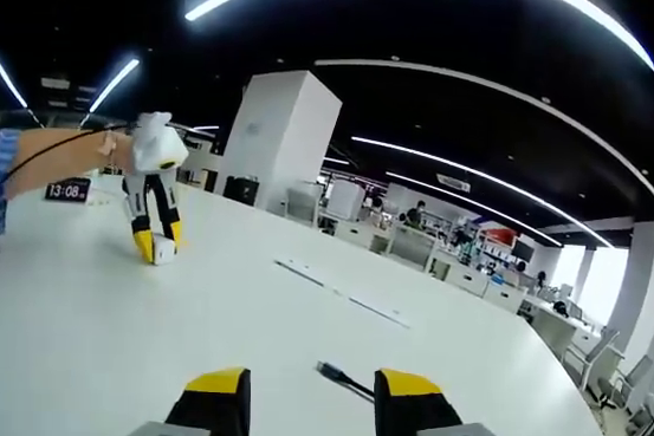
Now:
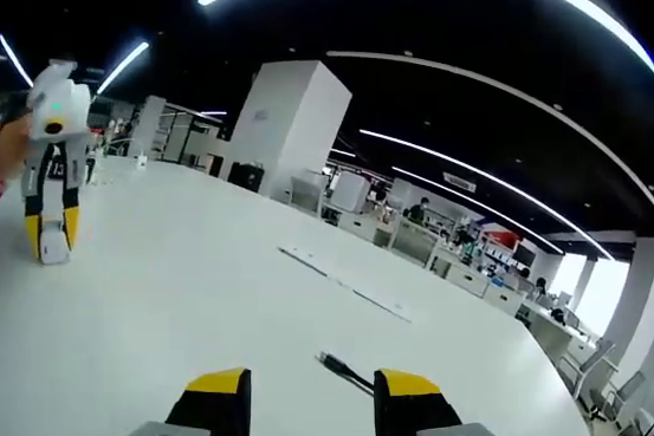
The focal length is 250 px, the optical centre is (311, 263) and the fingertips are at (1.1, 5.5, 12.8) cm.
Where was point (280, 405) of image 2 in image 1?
[280, 415]
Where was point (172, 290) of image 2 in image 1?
[171, 305]
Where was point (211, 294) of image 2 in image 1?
[209, 309]
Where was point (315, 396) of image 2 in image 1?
[313, 404]
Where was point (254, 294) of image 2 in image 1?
[252, 308]
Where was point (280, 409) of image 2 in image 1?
[280, 418]
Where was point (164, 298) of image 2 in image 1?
[164, 313]
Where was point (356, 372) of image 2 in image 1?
[352, 378]
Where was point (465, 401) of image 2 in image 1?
[465, 401]
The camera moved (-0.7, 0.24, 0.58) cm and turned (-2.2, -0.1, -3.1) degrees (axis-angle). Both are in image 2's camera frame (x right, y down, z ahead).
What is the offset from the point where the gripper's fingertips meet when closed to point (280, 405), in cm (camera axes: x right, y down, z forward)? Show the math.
In image 1: (280, 415)
Lens distortion: too large to triangulate
Depth by eye ≈ 15.9 cm
Right of the camera ≈ -2.2 cm
Down from the camera ≈ 10.3 cm
Offset = (right, down, depth) − fingertips = (-2.2, 10.3, 15.9) − (1.1, 5.5, 12.8) = (-3.3, 4.8, 3.1) cm
Is that point where the fingertips would close? no
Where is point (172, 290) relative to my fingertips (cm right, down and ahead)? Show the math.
In image 1: (171, 305)
Lens distortion: too large to triangulate
Depth by eye ≈ 23.9 cm
Right of the camera ≈ -15.1 cm
Down from the camera ≈ 2.8 cm
Offset = (right, down, depth) − fingertips = (-15.1, 2.8, 23.9) − (1.1, 5.5, 12.8) = (-16.2, -2.7, 11.1) cm
Is that point where the fingertips would close? no
